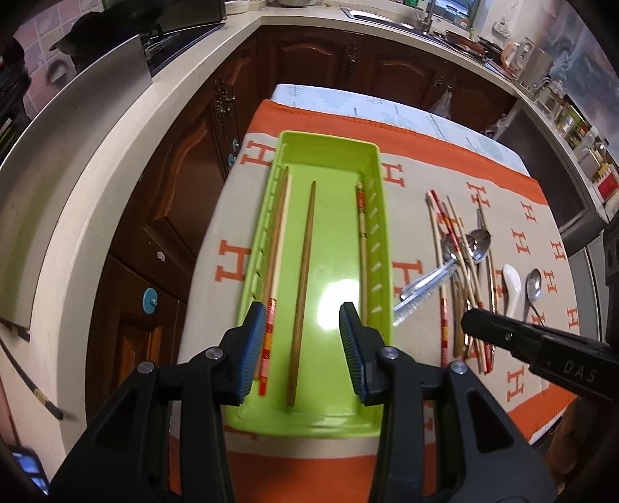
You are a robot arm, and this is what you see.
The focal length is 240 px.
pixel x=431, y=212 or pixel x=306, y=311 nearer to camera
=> Pixel x=306, y=311
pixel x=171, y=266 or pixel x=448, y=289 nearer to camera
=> Pixel x=448, y=289
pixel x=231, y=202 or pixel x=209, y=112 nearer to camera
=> Pixel x=231, y=202
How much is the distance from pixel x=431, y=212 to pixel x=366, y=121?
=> 7.6 inches
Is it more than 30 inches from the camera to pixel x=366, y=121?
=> No
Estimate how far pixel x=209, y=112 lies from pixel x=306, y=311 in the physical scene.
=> 16.5 inches
